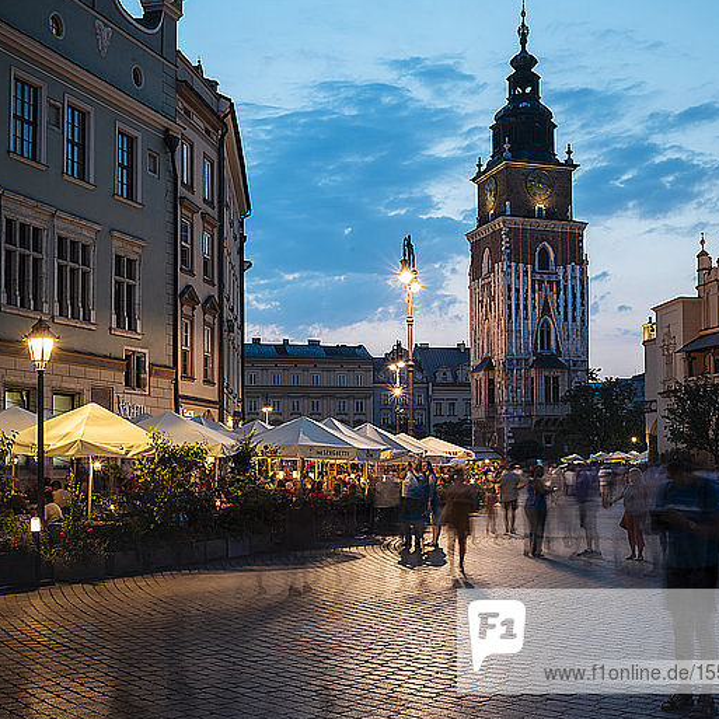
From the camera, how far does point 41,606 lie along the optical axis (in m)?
14.9

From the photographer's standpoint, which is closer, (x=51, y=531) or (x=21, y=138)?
(x=51, y=531)

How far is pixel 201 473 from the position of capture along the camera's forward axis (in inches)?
917

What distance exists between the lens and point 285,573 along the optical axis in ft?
61.4

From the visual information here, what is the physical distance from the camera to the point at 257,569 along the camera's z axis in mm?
19439

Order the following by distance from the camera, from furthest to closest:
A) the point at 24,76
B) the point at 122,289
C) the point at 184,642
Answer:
1. the point at 122,289
2. the point at 24,76
3. the point at 184,642

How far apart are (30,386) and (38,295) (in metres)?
2.49

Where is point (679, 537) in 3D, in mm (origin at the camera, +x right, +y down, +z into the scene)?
(2661, 1482, 8988)

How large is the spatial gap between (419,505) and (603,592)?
678 centimetres

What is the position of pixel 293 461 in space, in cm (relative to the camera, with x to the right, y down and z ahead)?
(-261, 405, 4292)

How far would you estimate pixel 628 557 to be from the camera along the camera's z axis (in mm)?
21378

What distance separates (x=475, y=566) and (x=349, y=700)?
1095 cm

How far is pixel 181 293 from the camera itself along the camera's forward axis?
120 feet

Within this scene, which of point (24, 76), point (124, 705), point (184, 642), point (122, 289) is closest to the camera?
point (124, 705)

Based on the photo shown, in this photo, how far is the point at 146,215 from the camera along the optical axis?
34.2 m

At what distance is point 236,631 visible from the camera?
12.5m

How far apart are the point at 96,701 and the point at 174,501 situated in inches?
440

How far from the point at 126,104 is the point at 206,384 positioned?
1133 cm

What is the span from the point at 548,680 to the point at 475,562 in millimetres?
10971

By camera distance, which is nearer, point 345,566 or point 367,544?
point 345,566

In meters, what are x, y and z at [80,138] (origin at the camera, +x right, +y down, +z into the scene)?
(-7.98, -6.34, 30.94)

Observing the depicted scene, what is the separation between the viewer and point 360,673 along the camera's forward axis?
1011 cm
